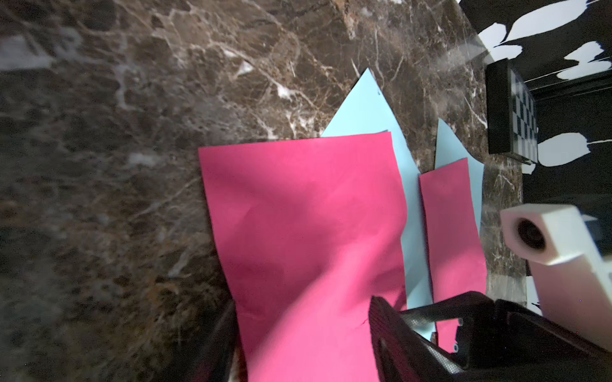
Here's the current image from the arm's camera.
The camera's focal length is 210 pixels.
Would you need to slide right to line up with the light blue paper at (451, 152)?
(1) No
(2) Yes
2
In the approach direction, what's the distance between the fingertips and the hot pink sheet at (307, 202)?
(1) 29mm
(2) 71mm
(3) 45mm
3
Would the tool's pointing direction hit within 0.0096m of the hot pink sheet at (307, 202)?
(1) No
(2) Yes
1
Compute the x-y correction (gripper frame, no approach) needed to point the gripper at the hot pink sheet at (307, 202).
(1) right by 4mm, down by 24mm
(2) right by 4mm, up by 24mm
2
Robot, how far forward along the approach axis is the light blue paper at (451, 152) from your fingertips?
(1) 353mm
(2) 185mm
2
